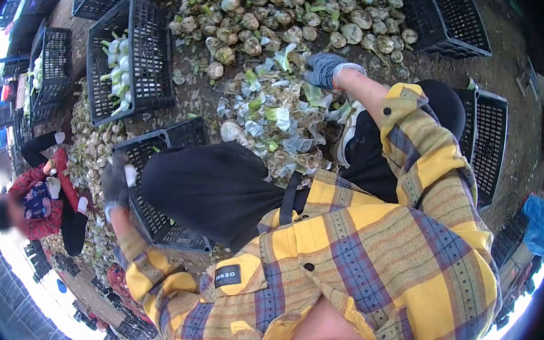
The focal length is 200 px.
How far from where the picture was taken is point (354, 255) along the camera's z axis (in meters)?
0.20

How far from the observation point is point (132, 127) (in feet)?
2.39

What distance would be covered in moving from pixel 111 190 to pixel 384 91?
51.6 cm

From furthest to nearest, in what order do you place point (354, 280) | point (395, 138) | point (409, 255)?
point (395, 138), point (354, 280), point (409, 255)

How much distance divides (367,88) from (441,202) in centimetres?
20.0

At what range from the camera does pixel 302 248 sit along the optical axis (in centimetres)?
23.9

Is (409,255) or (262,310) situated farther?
(262,310)

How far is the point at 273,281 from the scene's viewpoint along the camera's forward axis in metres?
0.21

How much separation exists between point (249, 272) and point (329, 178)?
25.7 cm

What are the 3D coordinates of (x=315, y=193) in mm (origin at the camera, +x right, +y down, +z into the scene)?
(82, 44, 364)

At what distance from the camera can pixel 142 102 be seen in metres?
0.49

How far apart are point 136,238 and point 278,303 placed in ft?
0.92

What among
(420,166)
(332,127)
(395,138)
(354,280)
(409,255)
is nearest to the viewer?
(409,255)

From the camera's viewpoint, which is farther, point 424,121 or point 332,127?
point 332,127

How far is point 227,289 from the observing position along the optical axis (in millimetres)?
211

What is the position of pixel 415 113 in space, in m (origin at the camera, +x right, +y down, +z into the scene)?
(0.204, -0.077, 0.216)

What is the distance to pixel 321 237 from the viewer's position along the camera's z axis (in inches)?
9.55

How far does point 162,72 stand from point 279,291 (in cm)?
75.6

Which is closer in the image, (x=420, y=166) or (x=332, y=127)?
(x=420, y=166)

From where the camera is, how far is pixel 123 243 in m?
0.27

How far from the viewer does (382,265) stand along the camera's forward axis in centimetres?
16.2

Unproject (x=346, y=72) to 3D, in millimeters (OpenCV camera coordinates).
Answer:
(128, -163, 288)

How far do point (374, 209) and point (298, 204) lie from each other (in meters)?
0.17
